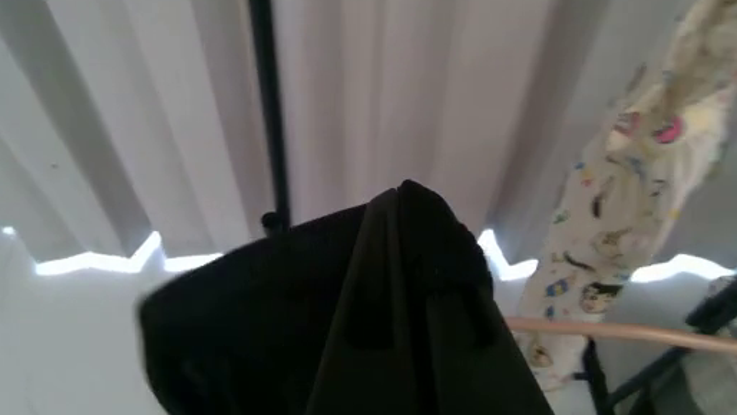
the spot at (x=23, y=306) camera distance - 123.3 cm
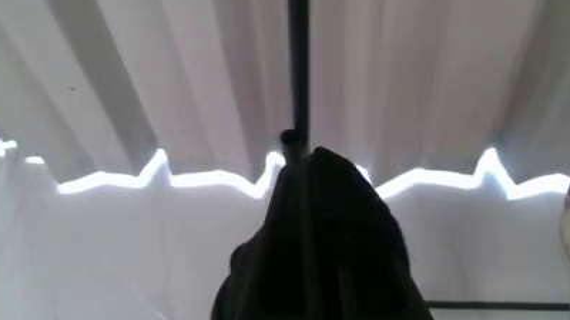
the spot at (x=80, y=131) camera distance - 116.3 cm
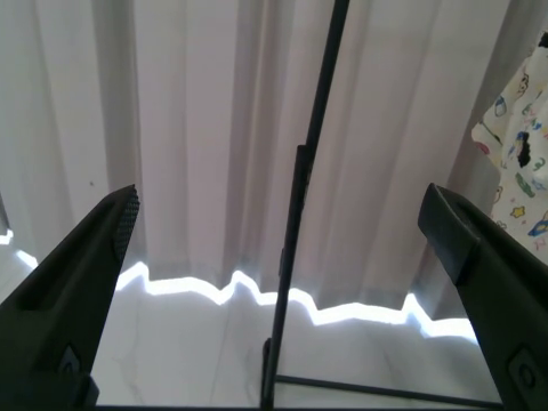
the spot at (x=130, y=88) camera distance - 98.6 cm
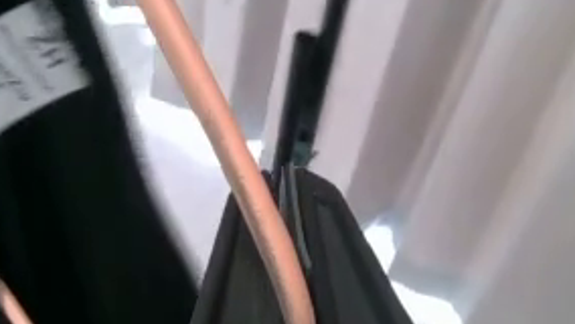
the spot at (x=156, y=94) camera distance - 172.6 cm
